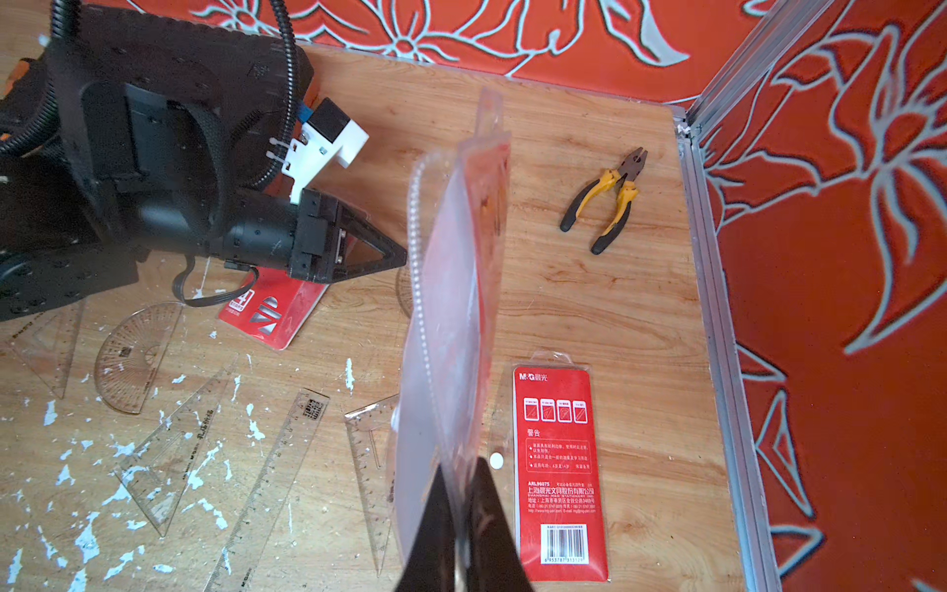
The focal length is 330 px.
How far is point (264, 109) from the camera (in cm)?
35.7
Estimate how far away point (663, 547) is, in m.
0.293
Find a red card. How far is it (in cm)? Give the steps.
Pixel: (560, 527)
Edges: (516, 477), (597, 470)
Apparent size = √((597 − 516)² + (477 − 470)²) = 81 px
Actual size ≈ 7.7 cm
Depth = focal length × actual size / apparent size = 330 × 7.7 / 81 = 31.4 cm
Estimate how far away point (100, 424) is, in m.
0.289
